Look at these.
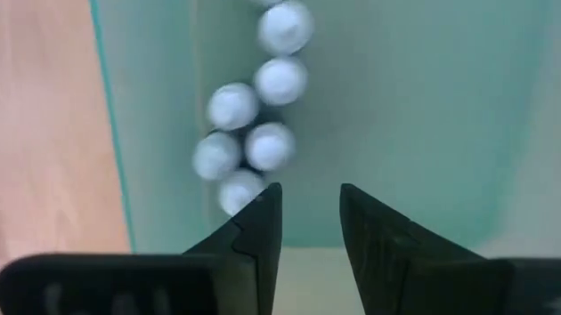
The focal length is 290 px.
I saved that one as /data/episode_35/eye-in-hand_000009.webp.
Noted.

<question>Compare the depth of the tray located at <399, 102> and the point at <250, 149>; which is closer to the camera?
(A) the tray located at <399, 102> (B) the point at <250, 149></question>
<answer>B</answer>
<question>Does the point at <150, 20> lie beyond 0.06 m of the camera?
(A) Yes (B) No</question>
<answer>A</answer>
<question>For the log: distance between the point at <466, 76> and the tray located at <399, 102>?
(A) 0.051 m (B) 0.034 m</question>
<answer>B</answer>
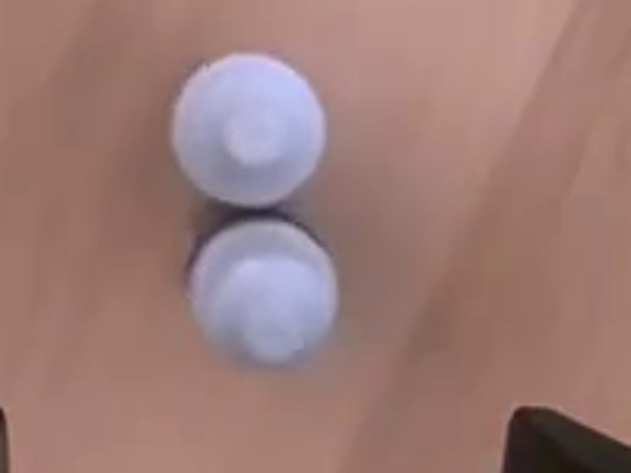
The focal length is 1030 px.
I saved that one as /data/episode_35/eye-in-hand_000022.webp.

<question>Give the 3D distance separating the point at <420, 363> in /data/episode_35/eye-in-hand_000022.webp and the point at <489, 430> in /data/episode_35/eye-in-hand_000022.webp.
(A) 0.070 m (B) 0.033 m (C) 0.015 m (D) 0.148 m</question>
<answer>C</answer>
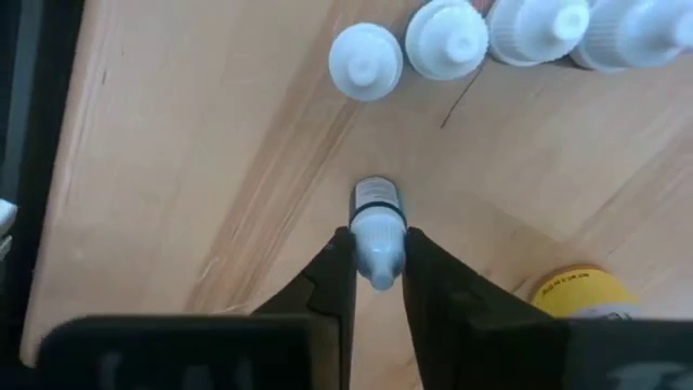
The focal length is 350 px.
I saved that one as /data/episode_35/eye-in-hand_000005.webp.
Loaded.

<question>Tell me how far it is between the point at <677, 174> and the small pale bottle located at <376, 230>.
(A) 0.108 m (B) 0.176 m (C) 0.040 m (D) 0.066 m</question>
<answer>A</answer>
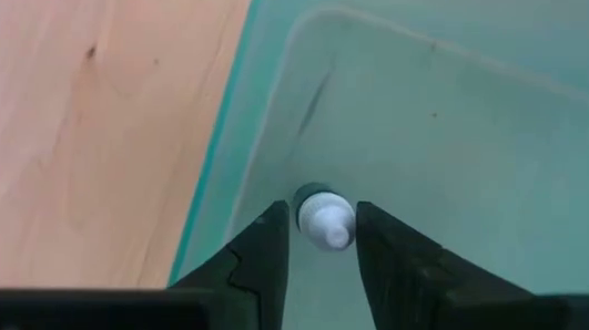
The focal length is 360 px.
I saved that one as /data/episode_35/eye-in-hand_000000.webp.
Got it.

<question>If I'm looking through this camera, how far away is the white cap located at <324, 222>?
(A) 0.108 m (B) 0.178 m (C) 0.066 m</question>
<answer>A</answer>
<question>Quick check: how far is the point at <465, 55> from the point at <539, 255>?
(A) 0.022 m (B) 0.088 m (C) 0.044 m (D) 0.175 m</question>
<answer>B</answer>
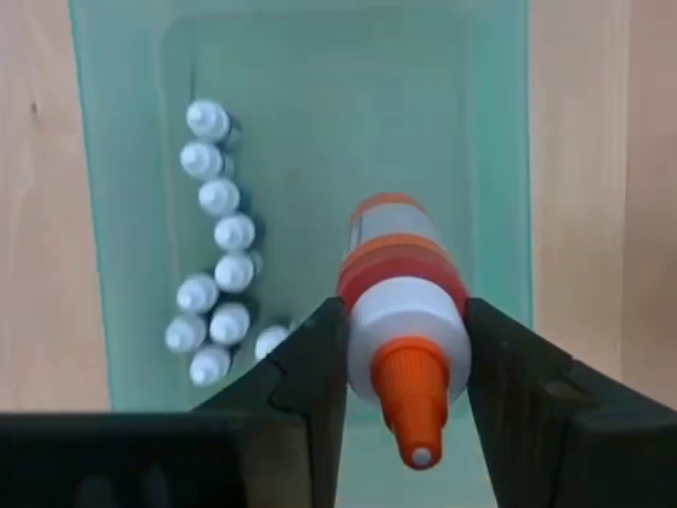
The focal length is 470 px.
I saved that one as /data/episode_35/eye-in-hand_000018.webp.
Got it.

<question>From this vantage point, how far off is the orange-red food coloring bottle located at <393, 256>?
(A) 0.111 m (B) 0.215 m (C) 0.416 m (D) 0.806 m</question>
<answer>A</answer>
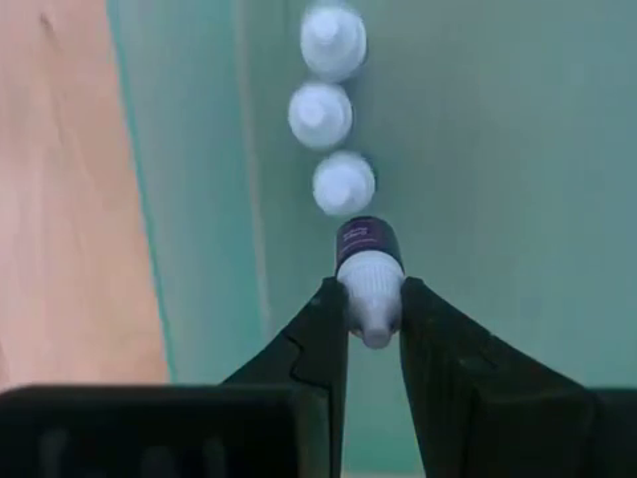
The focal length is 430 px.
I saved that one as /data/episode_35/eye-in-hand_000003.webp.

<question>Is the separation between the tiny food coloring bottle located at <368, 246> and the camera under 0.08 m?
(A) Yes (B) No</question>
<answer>B</answer>
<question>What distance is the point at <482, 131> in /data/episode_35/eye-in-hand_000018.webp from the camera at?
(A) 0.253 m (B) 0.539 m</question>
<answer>A</answer>
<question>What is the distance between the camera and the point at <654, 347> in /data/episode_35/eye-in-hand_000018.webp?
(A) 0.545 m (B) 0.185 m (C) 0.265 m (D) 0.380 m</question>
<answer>C</answer>
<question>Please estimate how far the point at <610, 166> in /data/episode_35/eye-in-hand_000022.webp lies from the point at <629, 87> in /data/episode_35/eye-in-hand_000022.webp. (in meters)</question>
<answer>0.011 m</answer>
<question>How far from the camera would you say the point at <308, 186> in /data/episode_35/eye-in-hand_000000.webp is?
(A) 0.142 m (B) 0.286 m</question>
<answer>A</answer>
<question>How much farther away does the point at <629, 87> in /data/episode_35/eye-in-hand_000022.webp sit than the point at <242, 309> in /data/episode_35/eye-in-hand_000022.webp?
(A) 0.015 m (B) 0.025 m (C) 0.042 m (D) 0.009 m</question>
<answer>C</answer>
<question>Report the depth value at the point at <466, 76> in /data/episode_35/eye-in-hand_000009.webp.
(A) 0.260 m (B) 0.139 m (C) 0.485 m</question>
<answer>B</answer>
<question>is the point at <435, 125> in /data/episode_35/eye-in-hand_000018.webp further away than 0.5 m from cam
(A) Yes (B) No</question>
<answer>B</answer>
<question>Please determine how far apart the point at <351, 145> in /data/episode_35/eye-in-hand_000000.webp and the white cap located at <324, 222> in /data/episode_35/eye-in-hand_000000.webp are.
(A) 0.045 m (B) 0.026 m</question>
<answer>A</answer>
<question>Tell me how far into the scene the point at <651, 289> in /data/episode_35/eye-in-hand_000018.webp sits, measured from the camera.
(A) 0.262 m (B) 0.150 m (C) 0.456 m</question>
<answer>A</answer>
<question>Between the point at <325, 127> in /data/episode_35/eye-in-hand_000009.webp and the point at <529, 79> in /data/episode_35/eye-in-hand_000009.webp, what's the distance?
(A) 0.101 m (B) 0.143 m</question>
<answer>A</answer>
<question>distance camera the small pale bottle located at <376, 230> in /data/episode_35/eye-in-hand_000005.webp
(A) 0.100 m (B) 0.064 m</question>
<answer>A</answer>
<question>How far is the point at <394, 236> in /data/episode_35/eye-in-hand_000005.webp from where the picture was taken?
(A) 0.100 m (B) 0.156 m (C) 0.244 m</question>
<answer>A</answer>
